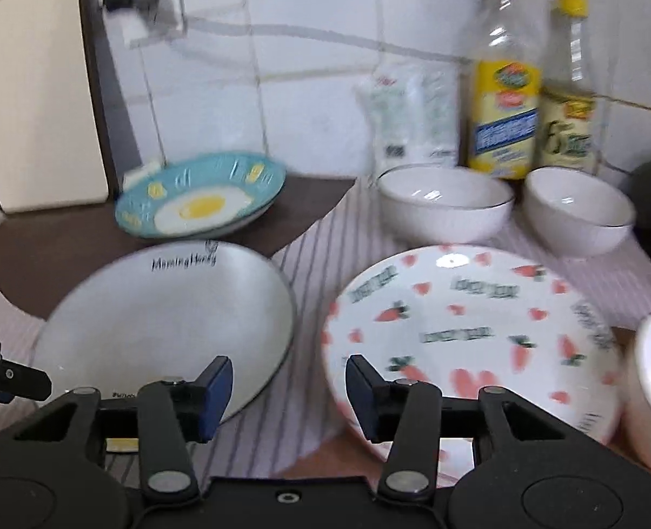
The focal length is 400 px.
**Question:** How far does the camera sit from the point at (132, 371)?
A. 12.4 centimetres
B. 25.3 centimetres
C. 17.7 centimetres
D. 8.7 centimetres
**Answer:** B.

**Question:** At what distance from the camera does the point at (526, 136) appear?
A. 19.8 centimetres
B. 37.8 centimetres
**Answer:** B.

**Question:** Which is at less depth: the point at (135, 304) or the point at (374, 451)?
A. the point at (135, 304)
B. the point at (374, 451)
**Answer:** B.

**Question:** Where along the depth axis is the point at (126, 362), counting from the camera?
A. 17.6 centimetres
B. 26.1 centimetres
**Answer:** B.

**Question:** If I drew a straight line from the point at (526, 136) to the point at (374, 451), how long would it be?
A. 35.2 centimetres
B. 16.4 centimetres
**Answer:** A.

**Question:** Estimate how far from the lens the point at (97, 196) is.
A. 48.6 centimetres
B. 17.2 centimetres
C. 28.9 centimetres
D. 10.2 centimetres
**Answer:** A.

**Question:** dist the point at (0, 87) to the point at (135, 304)?
A. 22.1 centimetres
B. 46.1 centimetres
**Answer:** B.

**Question:** So how far away from us is the point at (0, 87) in this picture?
A. 41.1 centimetres
B. 21.9 centimetres
**Answer:** A.

